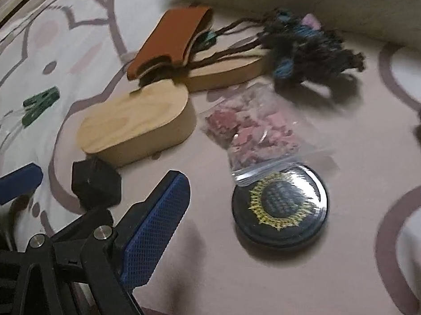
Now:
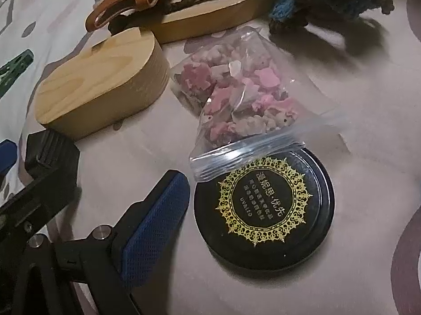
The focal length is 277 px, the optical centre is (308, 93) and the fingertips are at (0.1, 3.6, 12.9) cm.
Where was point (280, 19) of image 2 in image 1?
[283, 77]
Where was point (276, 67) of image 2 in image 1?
[283, 112]
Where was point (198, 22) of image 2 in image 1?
[218, 77]
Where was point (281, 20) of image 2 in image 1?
[284, 78]
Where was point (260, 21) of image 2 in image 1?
[266, 77]
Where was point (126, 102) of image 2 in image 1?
[165, 138]
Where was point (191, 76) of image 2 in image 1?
[220, 119]
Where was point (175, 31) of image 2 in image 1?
[199, 83]
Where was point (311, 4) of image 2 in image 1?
[306, 67]
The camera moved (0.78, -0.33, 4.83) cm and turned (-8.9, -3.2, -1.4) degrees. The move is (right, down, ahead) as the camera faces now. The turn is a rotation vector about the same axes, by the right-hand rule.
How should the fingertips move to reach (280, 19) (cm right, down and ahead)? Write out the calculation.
In image 1: (283, 77)
Lens distortion: small
Corrected for the turn = (283, 77) rotated by (8.9, 3.2, 1.4) degrees = (299, 33)
Parallax in x = 299 − 280 = 19 px
Pixels from centre = 299 − 308 = -9 px
Depth = (focal length × move right − pixels from centre × move ahead) / parallax = (277 × 0.78 − (-9) × 4.83) / 19 = (216.06 − (-43.47)) / 19 = 259.53 / 19 = 13.7 cm
Right of the camera = (x − centre x) × depth / focal length = (280 − 308) × 13.7 / 277 = -1.4 cm
Down from the camera = (y − centre y) × depth / focal length = (19 − 93) × 13.7 / 277 = -3.7 cm
Offset = (right, down, depth) − fingertips = (-1.4, -3.7, 13.7) − (0.1, 3.6, 12.9) = (-1.5, -7.3, 0.8) cm
Is that point where the fingertips would close? no
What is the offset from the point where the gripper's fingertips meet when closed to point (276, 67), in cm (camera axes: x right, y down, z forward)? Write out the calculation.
In image 1: (283, 112)
Lens distortion: small
Corrected for the turn = (283, 112) rotated by (8.9, 3.2, 1.4) degrees = (299, 68)
Parallax in x = 299 − 276 = 23 px
Pixels from centre = 299 − 308 = -9 px
Depth = (focal length × move right − pixels from centre × move ahead) / parallax = (277 × 0.78 − (-9) × 4.83) / 23 = (216.06 − (-43.47)) / 23 = 259.53 / 23 = 11.3 cm
Right of the camera = (x − centre x) × depth / focal length = (276 − 308) × 11.3 / 277 = -1.3 cm
Down from the camera = (y − centre y) × depth / focal length = (67 − 93) × 11.3 / 277 = -1.1 cm
Offset = (right, down, depth) − fingertips = (-1.3, -1.1, 11.3) − (0.1, 3.6, 12.9) = (-1.4, -4.7, -1.6) cm
Is that point where the fingertips would close? no
